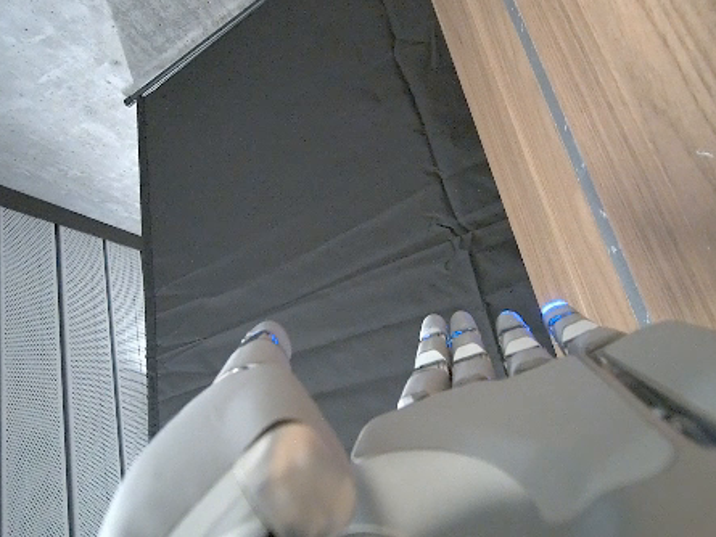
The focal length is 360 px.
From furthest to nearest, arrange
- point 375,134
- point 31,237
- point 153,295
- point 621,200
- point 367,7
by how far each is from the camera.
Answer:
point 31,237
point 153,295
point 367,7
point 375,134
point 621,200

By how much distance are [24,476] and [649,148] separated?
1.705 m

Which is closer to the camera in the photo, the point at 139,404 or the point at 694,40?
the point at 694,40

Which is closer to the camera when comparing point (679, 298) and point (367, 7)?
point (679, 298)

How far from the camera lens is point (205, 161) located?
94.5cm

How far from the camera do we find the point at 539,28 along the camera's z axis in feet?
0.858

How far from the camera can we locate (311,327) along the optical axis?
2.351 feet

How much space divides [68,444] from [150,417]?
0.765m

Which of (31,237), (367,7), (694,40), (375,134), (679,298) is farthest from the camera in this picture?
(31,237)

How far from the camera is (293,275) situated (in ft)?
2.483

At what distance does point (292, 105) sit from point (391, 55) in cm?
24.7

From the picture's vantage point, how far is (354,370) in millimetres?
659

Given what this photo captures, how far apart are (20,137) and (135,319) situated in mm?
749

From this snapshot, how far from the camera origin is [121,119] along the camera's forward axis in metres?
1.261

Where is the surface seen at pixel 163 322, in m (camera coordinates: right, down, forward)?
(-0.467, 0.122, 0.881)

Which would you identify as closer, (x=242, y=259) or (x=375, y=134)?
(x=375, y=134)

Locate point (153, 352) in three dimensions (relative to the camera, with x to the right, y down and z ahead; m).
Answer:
(-0.486, 0.188, 0.870)

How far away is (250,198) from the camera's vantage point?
2.796 feet

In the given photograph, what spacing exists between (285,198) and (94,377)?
1213 millimetres

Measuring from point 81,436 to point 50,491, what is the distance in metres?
0.173

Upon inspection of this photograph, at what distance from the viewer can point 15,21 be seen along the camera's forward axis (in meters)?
0.953

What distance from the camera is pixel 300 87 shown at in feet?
2.799

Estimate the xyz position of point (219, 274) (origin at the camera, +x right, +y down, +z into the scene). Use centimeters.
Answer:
(-31.8, 1.4, 84.3)
